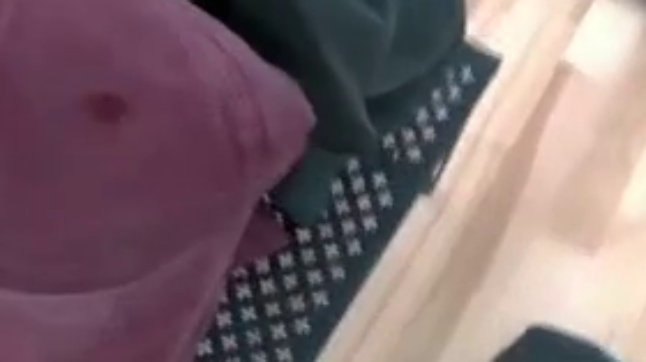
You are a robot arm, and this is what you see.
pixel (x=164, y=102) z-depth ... 0.193 m.
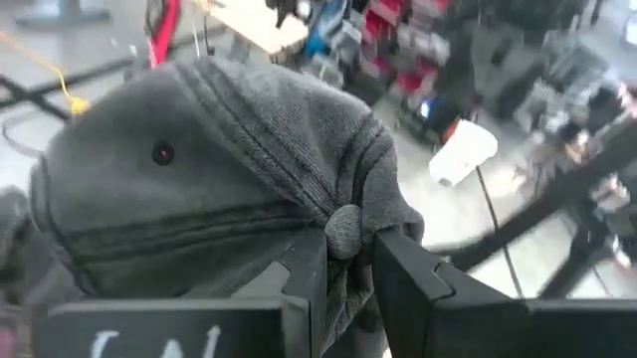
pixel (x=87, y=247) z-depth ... 0.114 m.
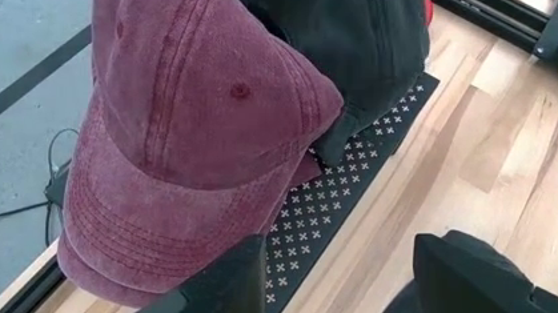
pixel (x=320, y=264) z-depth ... 0.485 m.
